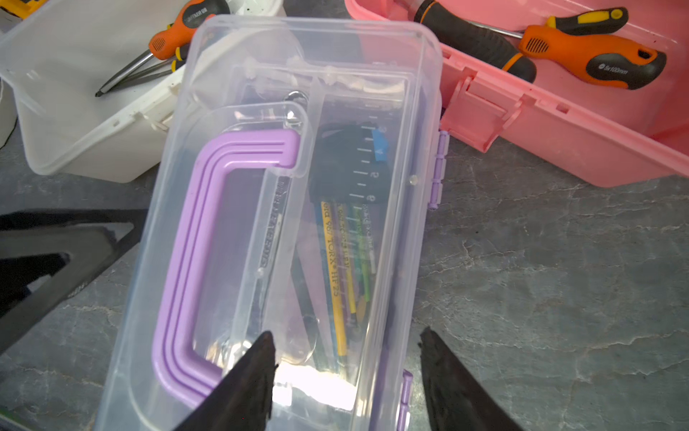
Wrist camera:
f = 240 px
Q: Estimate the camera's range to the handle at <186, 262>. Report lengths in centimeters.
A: 11.9
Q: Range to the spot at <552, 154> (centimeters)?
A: 20.0
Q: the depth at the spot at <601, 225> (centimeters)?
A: 20.5
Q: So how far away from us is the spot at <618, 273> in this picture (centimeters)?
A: 19.9
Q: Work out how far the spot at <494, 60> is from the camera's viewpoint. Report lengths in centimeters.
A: 20.3
